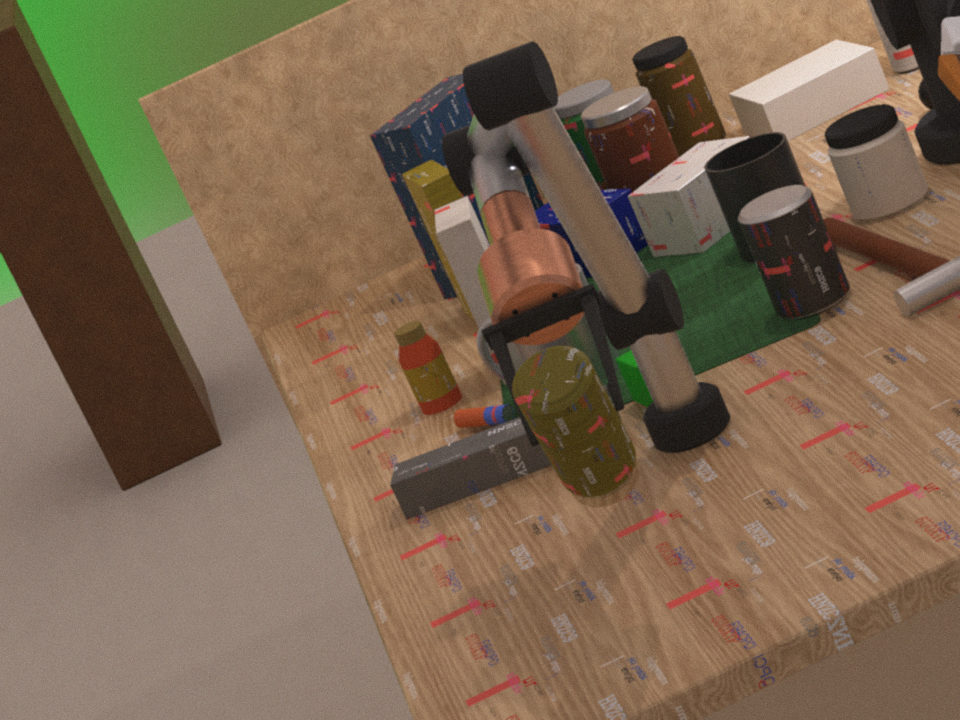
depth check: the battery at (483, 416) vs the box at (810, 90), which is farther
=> I think the box.
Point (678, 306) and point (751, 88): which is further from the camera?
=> Point (751, 88) sits farther back.
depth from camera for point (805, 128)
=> The camera is 299 centimetres from point (805, 128).
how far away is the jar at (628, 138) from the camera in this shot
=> Approximately 288 centimetres.
